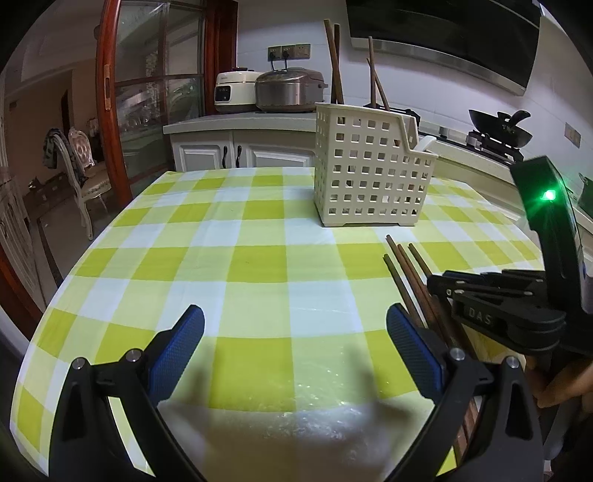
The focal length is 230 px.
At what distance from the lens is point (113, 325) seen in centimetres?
15.0

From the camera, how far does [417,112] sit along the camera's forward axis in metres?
0.885

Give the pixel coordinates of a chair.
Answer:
[96,184]

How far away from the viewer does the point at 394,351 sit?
148mm

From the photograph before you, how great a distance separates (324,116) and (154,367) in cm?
25.5

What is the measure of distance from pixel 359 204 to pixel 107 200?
2.408 meters

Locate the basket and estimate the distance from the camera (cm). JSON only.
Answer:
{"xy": [371, 171], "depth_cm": 24.2}

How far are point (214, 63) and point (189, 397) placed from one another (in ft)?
5.188

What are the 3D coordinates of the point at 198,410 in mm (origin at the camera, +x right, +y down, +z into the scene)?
(-63, 107, 109)

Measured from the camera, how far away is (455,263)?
0.761ft

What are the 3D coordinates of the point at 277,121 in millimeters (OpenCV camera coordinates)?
(-57, -378, 633)

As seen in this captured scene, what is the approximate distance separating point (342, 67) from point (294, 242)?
44.84 inches

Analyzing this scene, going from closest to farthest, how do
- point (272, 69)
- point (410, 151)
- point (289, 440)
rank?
point (289, 440)
point (410, 151)
point (272, 69)

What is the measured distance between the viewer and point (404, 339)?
0.093 metres

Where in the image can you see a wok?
(499, 124)

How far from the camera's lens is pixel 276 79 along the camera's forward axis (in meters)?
0.728

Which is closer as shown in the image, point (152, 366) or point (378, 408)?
point (152, 366)

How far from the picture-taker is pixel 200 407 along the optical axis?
0.111 m

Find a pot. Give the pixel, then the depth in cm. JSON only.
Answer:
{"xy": [289, 91], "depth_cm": 75.7}

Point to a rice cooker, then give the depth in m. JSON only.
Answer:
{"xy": [235, 93], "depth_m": 0.882}

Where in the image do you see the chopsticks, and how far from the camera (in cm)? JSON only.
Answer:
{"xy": [411, 278], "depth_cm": 20.7}

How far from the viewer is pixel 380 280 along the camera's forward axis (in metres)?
0.211

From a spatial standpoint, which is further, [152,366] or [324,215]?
[324,215]
